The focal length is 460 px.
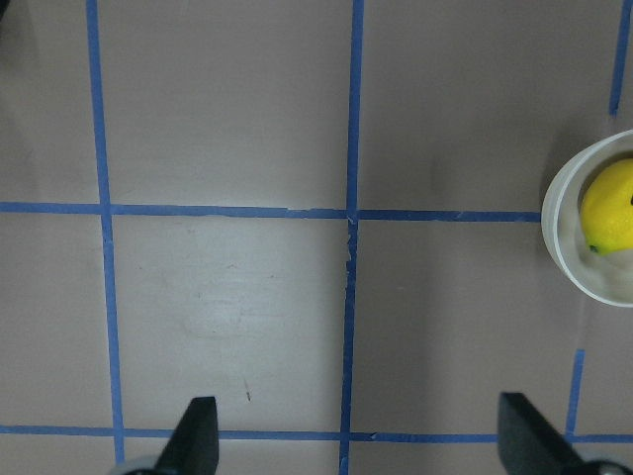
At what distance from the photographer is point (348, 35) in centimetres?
42.0

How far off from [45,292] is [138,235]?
116 millimetres

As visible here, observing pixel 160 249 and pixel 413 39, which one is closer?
pixel 413 39

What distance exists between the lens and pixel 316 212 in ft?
1.479

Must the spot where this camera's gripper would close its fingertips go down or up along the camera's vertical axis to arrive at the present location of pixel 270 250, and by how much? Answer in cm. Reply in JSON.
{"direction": "up", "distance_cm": 4.6}

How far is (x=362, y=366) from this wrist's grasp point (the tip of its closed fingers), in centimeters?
33.1

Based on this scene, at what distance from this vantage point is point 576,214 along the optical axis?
1.482ft

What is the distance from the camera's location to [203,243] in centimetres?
45.6

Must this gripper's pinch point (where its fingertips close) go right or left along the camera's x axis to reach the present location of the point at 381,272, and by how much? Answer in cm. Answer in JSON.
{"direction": "right", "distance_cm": 5.0}

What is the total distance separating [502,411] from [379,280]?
32.4 centimetres

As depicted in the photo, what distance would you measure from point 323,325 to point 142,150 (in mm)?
247

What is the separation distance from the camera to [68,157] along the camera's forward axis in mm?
440

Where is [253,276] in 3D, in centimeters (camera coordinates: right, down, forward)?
(-6.6, 3.8, 46.3)

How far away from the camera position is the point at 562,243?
0.458 metres

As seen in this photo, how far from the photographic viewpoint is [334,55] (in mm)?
423

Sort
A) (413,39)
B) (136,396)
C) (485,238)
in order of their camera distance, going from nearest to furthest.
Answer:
(413,39) → (485,238) → (136,396)

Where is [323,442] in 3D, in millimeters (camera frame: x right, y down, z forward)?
(5, 221, 498)

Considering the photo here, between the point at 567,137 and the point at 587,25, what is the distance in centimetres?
10.1

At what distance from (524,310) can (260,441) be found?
1.024 feet

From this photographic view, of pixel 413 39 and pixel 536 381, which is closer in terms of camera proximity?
pixel 413 39

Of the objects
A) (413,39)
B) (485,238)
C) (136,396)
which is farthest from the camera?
(136,396)

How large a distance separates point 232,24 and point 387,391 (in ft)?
1.292

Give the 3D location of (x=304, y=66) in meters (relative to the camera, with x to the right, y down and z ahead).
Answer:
(-0.014, -0.160, 0.425)

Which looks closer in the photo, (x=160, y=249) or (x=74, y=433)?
(x=160, y=249)

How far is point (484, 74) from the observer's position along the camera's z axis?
1.398ft

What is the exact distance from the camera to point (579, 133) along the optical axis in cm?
43.7

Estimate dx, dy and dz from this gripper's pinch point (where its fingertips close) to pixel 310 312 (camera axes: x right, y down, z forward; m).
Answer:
(-0.022, 0.017, 0.310)
